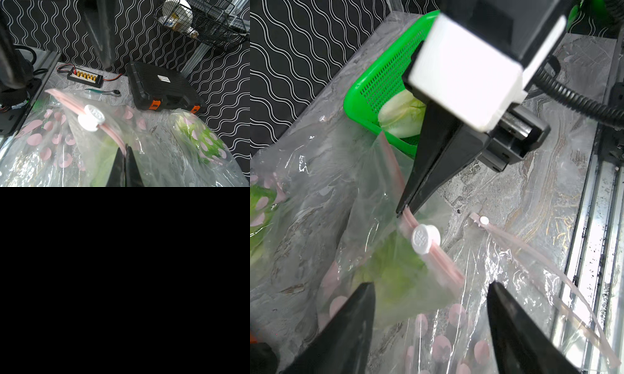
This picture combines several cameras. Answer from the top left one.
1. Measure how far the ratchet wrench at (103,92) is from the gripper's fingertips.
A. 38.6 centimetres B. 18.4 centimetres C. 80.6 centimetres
A
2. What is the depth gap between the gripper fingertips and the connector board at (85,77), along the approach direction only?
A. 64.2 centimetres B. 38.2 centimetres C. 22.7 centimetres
B
